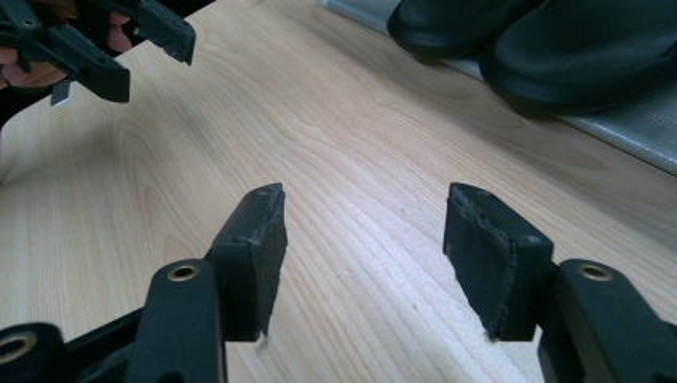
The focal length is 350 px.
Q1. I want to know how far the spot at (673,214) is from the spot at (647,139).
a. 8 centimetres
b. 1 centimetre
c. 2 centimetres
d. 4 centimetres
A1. d. 4 centimetres

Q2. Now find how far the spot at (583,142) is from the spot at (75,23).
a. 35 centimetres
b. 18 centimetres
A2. a. 35 centimetres

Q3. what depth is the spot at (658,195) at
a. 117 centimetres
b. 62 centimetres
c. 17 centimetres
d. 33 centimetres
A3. c. 17 centimetres

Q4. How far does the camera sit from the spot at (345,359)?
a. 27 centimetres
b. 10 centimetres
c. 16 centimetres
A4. c. 16 centimetres

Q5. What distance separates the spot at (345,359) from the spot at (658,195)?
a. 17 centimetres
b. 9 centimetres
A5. a. 17 centimetres

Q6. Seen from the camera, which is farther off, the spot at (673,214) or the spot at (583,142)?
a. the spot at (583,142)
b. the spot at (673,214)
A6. a. the spot at (583,142)

